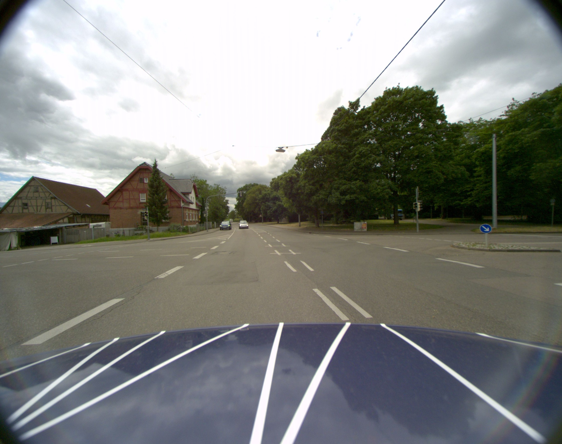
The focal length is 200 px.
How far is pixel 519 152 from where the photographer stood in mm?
18483

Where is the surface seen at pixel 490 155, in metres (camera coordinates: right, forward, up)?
(24.48, 23.18, 8.05)

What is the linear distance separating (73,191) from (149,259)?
45003 millimetres

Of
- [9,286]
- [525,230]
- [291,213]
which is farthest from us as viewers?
[291,213]

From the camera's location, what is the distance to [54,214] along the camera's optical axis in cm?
3303

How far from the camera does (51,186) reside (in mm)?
34008

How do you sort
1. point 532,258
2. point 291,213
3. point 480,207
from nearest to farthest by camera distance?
1. point 532,258
2. point 480,207
3. point 291,213

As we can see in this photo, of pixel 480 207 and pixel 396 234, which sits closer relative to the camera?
pixel 396 234

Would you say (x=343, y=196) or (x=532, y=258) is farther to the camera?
(x=343, y=196)

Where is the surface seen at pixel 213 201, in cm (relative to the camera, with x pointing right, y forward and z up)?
(-1790, 5170, 596)

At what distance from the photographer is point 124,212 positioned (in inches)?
1136

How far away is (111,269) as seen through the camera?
25.7ft

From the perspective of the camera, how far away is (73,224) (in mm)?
31285

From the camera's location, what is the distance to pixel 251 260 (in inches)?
333

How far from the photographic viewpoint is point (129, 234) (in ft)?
95.0

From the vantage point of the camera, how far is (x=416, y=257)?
8.42 meters

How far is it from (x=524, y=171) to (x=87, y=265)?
3416cm

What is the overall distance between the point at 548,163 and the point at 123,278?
31.1m

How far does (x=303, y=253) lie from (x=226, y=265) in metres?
3.92

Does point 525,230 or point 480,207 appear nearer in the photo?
point 525,230

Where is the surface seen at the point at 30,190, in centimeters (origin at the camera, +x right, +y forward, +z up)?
(-4200, 3296, 563)

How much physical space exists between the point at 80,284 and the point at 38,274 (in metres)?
3.76

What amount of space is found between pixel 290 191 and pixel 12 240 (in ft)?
111
